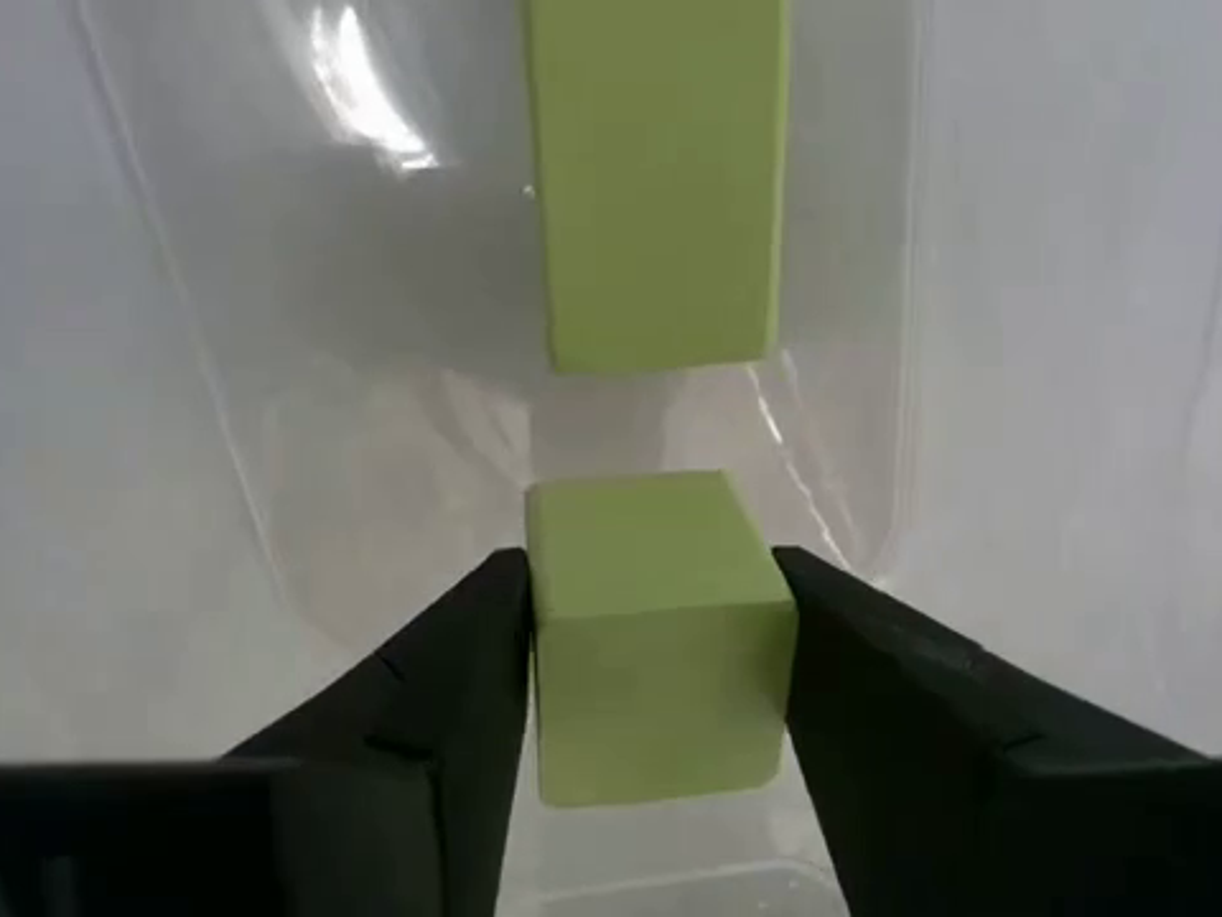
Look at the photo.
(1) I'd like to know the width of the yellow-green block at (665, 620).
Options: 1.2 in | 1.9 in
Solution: 1.2 in
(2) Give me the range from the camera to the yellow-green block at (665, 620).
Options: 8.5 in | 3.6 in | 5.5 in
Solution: 3.6 in
